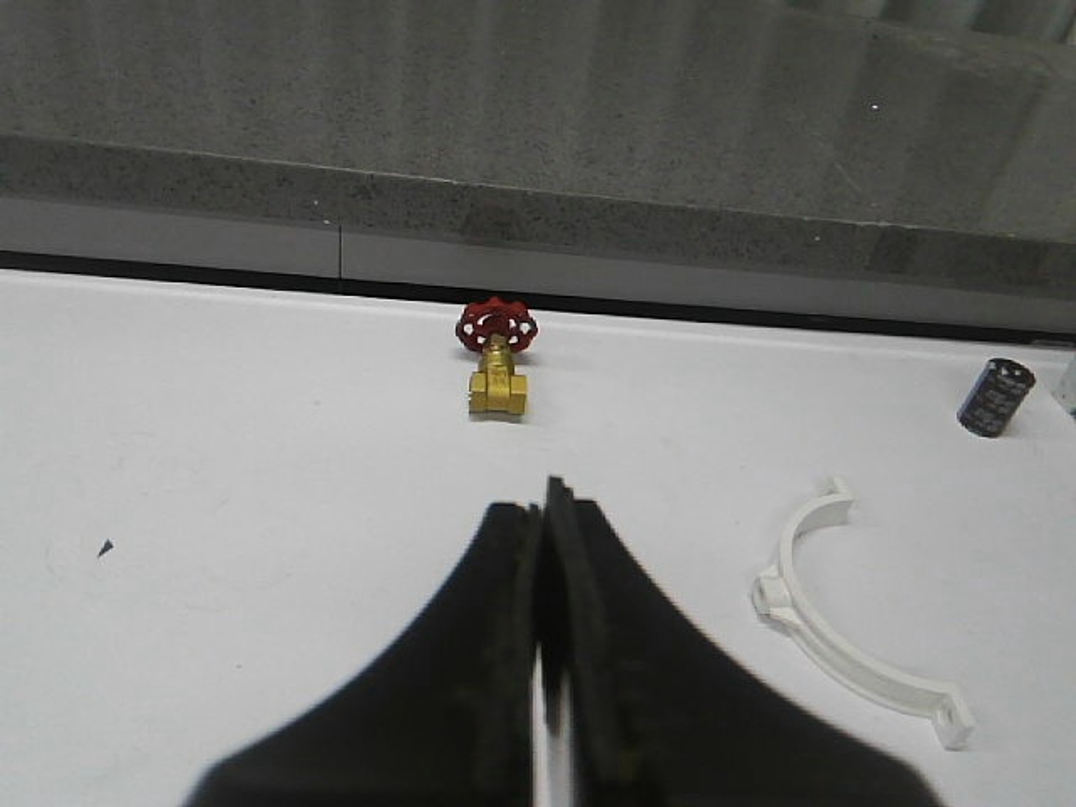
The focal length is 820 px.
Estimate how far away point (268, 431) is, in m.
0.47
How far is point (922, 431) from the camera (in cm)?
54.0
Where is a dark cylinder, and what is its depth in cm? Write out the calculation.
Pixel: (1002, 385)
Endpoints: (973, 432), (1016, 364)
Apparent size = sqrt((1016 - 973)**2 + (432 - 364)**2) = 80 px
Actual size ~ 5.2 cm
Depth = focal length * actual size / apparent size = 820 * 5.2 / 80 = 53.3 cm
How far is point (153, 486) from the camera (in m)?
0.42
